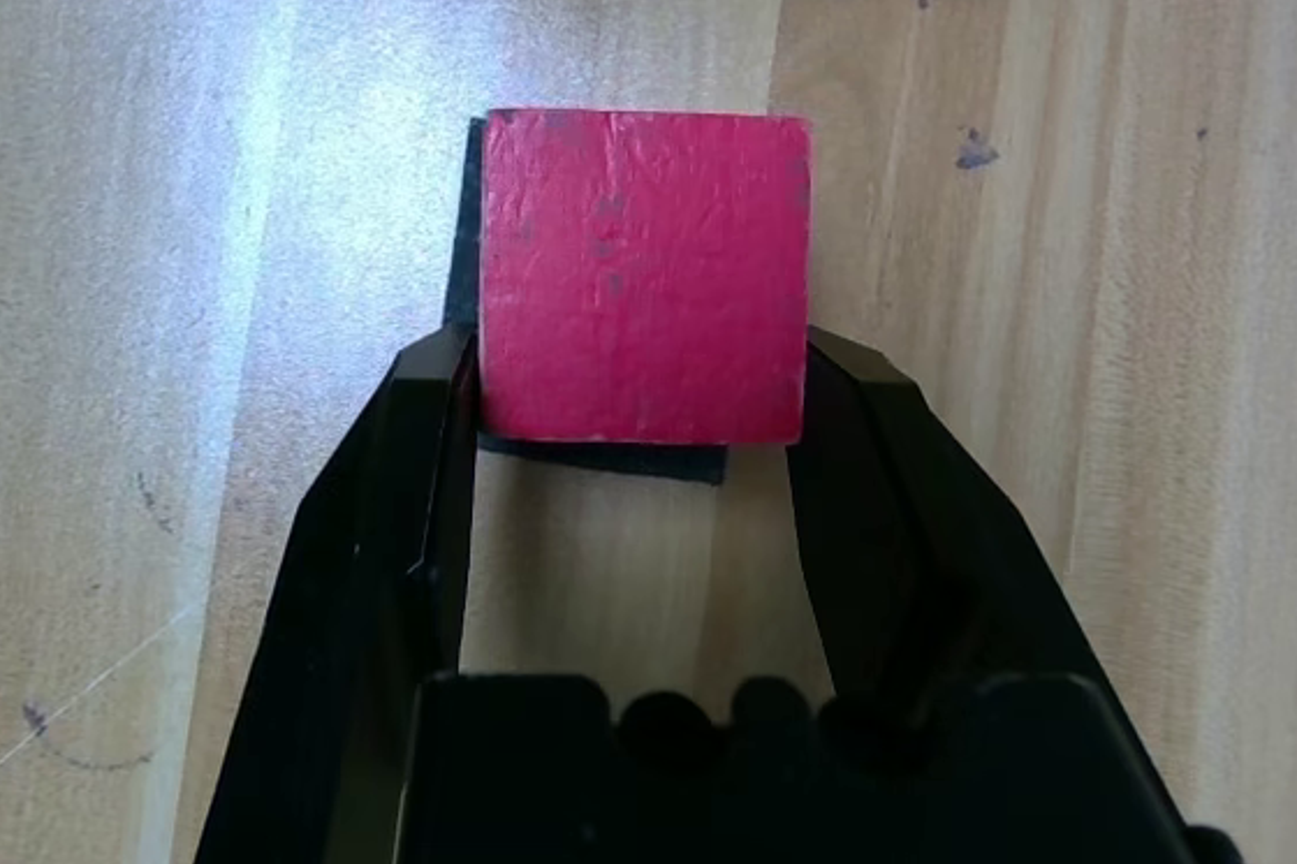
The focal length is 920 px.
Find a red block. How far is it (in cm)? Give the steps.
Position in the image: (642, 232)
Opposite edges: (639, 440), (648, 113)
Apparent size = sqrt((648 - 639)**2 + (440 - 113)**2) = 327 px
Actual size ~ 4.2 cm
Depth = focal length * actual size / apparent size = 920 * 4.2 / 327 = 11.8 cm
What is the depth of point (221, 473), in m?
0.150
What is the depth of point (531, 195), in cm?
11.8
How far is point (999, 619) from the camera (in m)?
0.079
